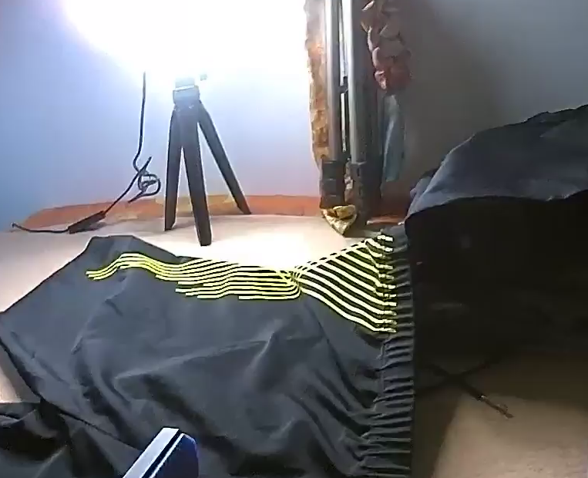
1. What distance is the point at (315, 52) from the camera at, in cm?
53 centimeters.
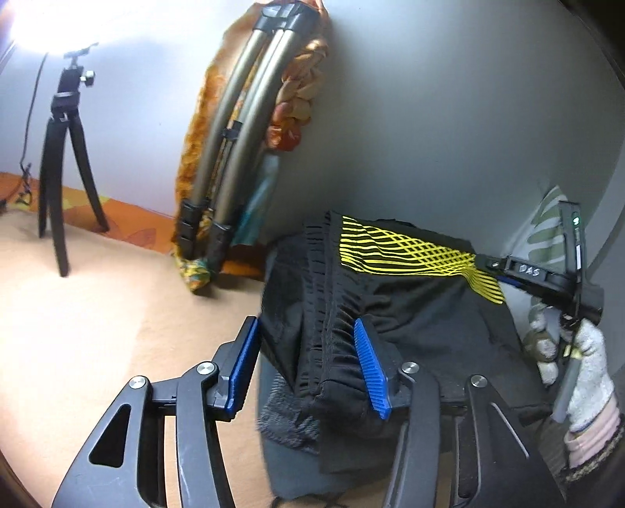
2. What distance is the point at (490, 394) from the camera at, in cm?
5 centimeters.
